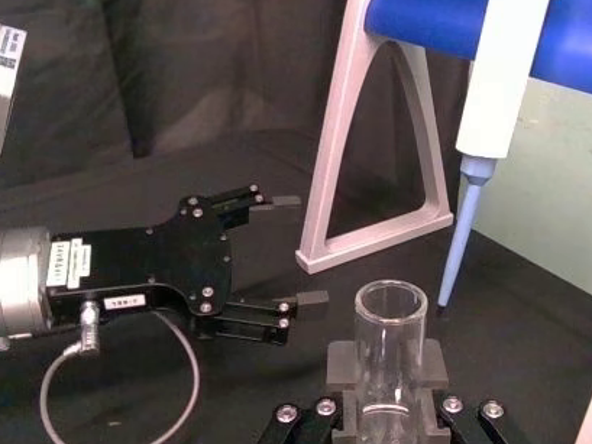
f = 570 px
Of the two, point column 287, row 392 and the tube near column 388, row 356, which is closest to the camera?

The tube near column 388, row 356, by the look of it.

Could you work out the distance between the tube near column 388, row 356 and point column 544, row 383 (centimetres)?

That's roughly 28.7 centimetres.

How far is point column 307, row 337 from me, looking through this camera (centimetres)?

Its depth is about 43.7 centimetres.

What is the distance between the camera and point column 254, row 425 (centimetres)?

It's roughly 36.8 centimetres from the lens.

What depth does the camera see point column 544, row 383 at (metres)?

The depth is 0.380 metres.

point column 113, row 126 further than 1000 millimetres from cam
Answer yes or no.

No.

